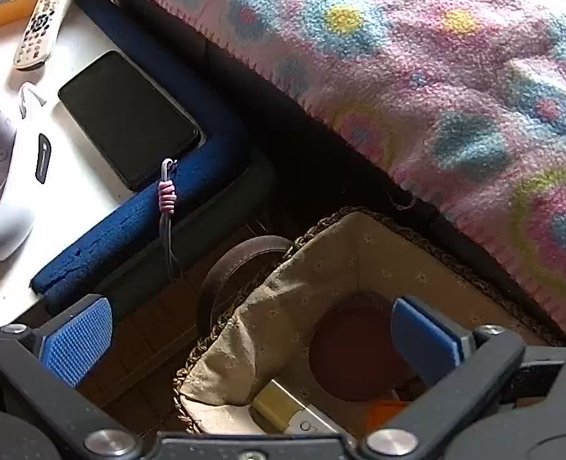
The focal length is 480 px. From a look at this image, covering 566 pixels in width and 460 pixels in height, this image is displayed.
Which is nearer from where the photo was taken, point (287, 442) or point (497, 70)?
point (287, 442)

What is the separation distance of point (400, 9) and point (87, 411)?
0.312m

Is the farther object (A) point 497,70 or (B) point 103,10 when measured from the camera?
(B) point 103,10

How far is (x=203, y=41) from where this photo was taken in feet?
1.268

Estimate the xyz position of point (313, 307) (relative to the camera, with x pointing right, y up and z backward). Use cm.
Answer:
(2.2, -5.6, -34.5)

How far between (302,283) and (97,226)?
0.539 feet

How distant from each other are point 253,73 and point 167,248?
0.496 ft

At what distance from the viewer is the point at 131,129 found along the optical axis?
0.384 m

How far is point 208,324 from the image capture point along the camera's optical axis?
11.36 inches

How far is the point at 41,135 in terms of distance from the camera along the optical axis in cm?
36.5

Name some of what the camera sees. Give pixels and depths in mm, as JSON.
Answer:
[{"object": "gold tube", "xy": [282, 404], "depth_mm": 335}, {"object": "remote", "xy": [47, 13], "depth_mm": 443}, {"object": "cluttered white table", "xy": [95, 42], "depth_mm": 450}, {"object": "black phone", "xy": [128, 119], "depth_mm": 389}, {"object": "flowered blanket", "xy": [442, 29], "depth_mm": 283}, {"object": "wicker basket", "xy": [352, 240], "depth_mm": 324}]

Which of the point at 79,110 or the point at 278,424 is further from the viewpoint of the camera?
the point at 79,110

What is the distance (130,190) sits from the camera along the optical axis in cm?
36.6

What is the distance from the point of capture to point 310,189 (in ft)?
1.316

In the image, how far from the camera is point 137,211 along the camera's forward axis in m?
0.353

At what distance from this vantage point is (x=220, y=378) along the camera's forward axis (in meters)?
0.301

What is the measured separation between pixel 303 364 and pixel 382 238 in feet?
0.386

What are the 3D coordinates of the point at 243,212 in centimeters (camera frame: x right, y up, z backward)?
(-3.3, 1.5, -40.6)
